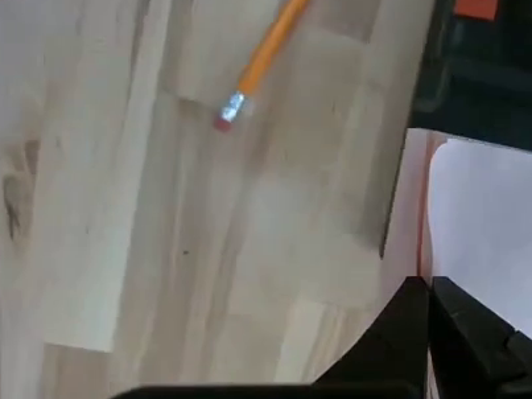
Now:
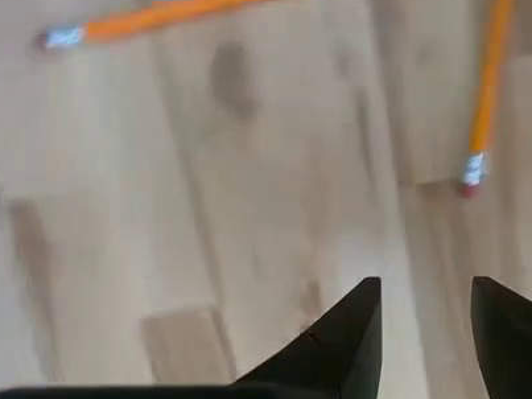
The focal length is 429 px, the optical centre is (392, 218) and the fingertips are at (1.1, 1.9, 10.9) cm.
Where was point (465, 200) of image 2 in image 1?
[217, 131]
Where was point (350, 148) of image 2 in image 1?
[121, 30]
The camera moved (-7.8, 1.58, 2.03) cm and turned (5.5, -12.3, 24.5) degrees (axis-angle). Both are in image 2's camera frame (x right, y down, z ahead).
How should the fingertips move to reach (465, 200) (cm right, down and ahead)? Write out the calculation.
In image 1: (217, 131)
Lens distortion: small
Without the rotation = (217, 131) rotated by (-5.5, 12.3, -24.5) degrees = (306, 232)
Shift in x = 306 − 465 = -159 px
Pixels from centre = 306 − 392 = -86 px
Depth = (focal length × move right − pixels from centre × move ahead) / shift = (429 × (-7.8) − (-86) × 2.03) / (-159) = (-3346.2 − (-174.58)) / (-159) = -3171.62 / (-159) = 19.9 cm
Right of the camera = (x − centre x) × depth / focal length = (465 − 392) × 19.9 / 429 = 3.4 cm
Down from the camera = (y − centre y) × depth / focal length = (200 − 218) × 19.9 / 429 = -0.8 cm
From the fingertips = (right, down, depth) − fingertips = (3.4, -0.8, 19.9) − (1.1, 1.9, 10.9) = (2.3, -2.7, 9.0) cm
Between the fingers? no
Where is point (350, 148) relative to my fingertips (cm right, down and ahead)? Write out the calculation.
In image 1: (121, 30)
Lens distortion: small
Without the rotation = (121, 30) rotated by (-5.5, 12.3, -24.5) degrees = (202, 187)
Shift in x = 202 − 350 = -148 px
Pixels from centre = 202 − 392 = -190 px
Depth = (focal length × move right − pixels from centre × move ahead) / shift = (429 × (-7.8) − (-190) × 2.03) / (-148) = (-3346.2 − (-385.7)) / (-148) = -2960.5 / (-148) = 20.0 cm
Right of the camera = (x − centre x) × depth / focal length = (350 − 392) × 20.0 / 429 = -2.0 cm
Down from the camera = (y − centre y) × depth / focal length = (148 − 218) × 20.0 / 429 = -3.3 cm
From the fingertips = (right, down, depth) − fingertips = (-2.0, -3.3, 20.0) − (1.1, 1.9, 10.9) = (-3.1, -5.2, 9.1) cm
Between the fingers? no
